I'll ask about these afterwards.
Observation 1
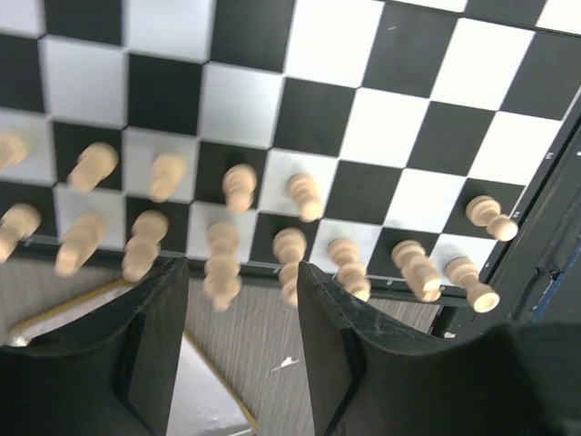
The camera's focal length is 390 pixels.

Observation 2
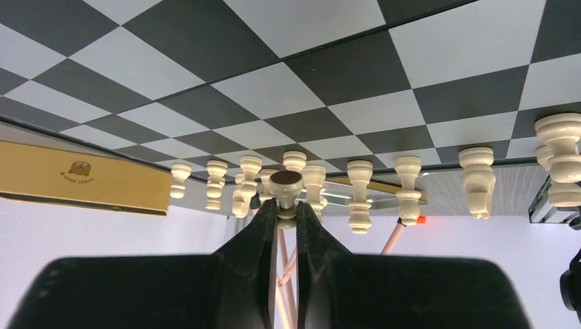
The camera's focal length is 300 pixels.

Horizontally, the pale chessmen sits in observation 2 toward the right.
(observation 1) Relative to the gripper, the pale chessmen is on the left.
